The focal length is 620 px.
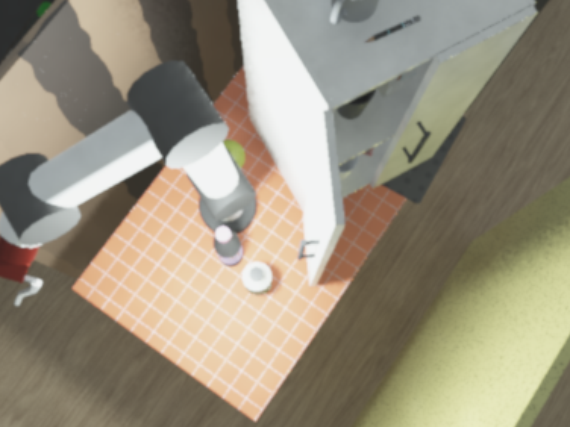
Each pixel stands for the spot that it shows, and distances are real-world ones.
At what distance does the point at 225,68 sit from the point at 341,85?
1.220 metres

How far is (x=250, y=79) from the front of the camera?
130.6cm

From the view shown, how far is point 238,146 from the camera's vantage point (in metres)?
1.481

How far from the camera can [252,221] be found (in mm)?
1488

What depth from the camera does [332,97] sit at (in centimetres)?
89.3

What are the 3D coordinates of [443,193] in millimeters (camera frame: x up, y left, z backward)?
(76, -598, -2350)

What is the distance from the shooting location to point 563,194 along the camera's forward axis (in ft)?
4.917

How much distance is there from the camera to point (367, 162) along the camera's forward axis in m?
1.529

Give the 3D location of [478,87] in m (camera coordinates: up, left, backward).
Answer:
(0.231, -0.354, -1.151)

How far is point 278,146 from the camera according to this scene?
1.390 metres

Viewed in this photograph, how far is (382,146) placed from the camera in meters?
1.541

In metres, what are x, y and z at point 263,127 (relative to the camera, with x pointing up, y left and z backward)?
(0.199, 0.052, -1.454)

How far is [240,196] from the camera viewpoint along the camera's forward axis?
1.257 metres

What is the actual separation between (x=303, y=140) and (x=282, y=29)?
0.831ft
